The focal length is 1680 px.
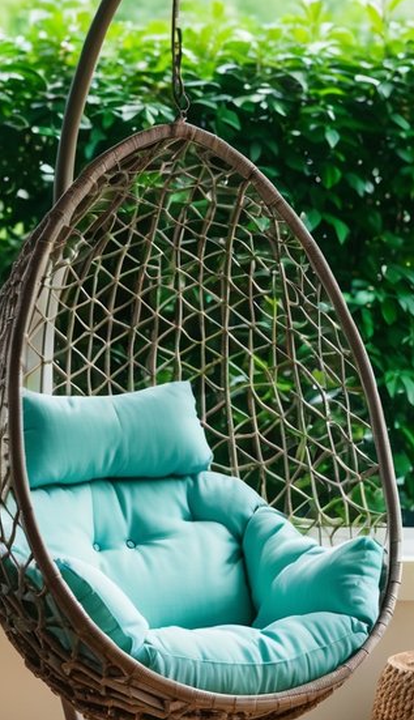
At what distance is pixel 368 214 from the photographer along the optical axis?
421 cm

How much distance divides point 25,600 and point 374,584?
717mm

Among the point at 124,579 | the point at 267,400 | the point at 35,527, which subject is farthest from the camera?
the point at 267,400

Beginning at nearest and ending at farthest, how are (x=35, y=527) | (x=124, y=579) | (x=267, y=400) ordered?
(x=35, y=527)
(x=124, y=579)
(x=267, y=400)

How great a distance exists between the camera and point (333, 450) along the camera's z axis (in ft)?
12.0

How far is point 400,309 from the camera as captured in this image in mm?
4206

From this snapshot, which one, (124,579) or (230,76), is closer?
(124,579)

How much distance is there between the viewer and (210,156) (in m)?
3.95

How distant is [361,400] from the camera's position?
4.20 metres

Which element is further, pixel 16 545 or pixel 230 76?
pixel 230 76

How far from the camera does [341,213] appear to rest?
4.23 m

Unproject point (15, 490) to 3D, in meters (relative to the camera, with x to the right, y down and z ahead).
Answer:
(-0.33, 0.23, 2.93)

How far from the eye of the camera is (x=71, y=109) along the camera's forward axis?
136 inches

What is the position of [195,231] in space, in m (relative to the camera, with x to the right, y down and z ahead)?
(-0.03, -0.31, 4.06)

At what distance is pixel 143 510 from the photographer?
3603 mm

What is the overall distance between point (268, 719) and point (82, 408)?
0.80m

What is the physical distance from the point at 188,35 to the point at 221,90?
0.16 m

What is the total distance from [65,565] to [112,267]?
121 cm

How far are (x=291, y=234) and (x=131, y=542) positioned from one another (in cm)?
79

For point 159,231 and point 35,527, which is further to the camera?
point 159,231

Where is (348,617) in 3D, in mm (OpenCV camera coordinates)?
(267, 486, 3207)

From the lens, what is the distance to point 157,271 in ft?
12.8

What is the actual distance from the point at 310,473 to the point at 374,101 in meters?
1.07
